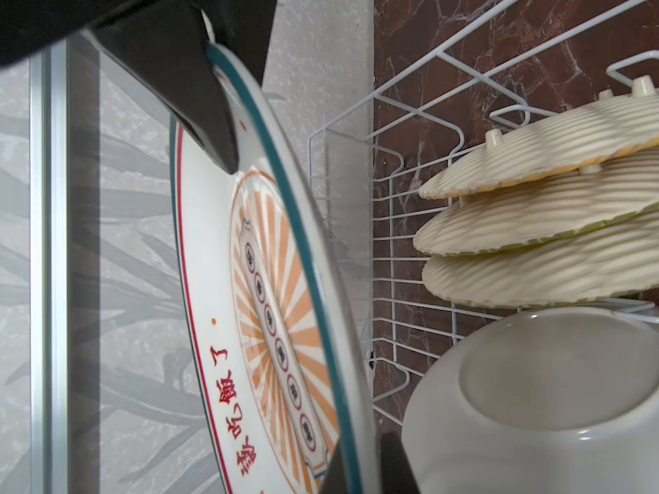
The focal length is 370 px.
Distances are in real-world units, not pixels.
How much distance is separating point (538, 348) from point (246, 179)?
0.192 meters

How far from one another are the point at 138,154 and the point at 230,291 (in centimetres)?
35.2

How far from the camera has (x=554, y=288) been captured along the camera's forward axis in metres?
0.143

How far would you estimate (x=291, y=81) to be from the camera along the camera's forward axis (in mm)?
554

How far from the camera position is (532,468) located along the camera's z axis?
0.505 feet

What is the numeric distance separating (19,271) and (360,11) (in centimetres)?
56.4

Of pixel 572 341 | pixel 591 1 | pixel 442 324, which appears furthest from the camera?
pixel 442 324

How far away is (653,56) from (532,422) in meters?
0.248

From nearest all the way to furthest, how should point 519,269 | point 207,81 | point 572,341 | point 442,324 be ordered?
1. point 207,81
2. point 519,269
3. point 572,341
4. point 442,324

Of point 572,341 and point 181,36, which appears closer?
point 181,36

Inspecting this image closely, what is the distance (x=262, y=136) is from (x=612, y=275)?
0.140m

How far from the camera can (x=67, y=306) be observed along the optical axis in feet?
1.369

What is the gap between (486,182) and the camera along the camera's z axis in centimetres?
16.5

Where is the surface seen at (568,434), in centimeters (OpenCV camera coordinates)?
(10.7, 7.8, 15.4)

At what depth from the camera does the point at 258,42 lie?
0.371 ft

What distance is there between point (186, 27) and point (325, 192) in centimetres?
48.5

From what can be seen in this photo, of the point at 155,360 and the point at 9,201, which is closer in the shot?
the point at 9,201

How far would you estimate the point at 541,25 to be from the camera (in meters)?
0.308

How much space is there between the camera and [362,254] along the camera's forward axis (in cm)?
60.0

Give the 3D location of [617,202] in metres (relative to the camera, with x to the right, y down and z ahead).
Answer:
(0.116, -0.017, 0.135)

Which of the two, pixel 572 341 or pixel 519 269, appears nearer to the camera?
pixel 519 269

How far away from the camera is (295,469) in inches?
6.01

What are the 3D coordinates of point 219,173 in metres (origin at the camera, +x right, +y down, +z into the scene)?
(-0.047, -0.031, 0.169)
